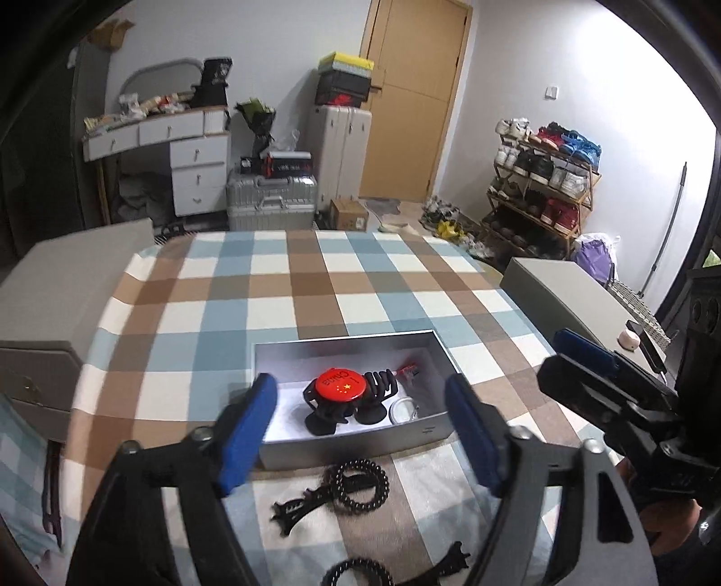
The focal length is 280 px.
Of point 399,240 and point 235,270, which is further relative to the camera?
point 399,240

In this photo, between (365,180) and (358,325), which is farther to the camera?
(365,180)

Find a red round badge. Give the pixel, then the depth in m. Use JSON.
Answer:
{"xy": [340, 386], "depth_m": 0.226}

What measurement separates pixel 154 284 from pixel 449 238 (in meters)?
1.623

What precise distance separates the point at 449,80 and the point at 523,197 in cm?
136.4

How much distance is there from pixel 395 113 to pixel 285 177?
4.103 feet

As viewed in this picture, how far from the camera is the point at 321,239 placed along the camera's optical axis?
0.548 meters

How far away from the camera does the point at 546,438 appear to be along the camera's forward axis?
0.257 metres

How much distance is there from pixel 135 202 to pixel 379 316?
5.925ft

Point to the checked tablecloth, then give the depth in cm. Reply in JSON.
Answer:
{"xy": [317, 294], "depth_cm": 40.5}

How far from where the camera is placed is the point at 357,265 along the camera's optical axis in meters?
0.487

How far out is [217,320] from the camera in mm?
328

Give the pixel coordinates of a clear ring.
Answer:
(403, 409)

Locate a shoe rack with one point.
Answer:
(540, 190)

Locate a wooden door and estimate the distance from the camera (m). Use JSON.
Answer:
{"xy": [416, 91], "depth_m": 1.724}

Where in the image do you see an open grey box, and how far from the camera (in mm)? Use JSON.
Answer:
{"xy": [352, 442], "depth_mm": 192}

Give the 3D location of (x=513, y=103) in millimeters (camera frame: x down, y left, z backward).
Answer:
(-1504, -1118, -1397)

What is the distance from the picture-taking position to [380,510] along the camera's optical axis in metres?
0.188

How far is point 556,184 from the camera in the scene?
3.586 feet

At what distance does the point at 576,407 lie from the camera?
8.4cm

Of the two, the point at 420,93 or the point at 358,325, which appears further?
the point at 420,93

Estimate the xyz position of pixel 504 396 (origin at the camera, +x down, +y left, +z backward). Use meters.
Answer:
(0.112, -0.181, -0.306)

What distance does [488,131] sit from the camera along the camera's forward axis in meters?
1.707
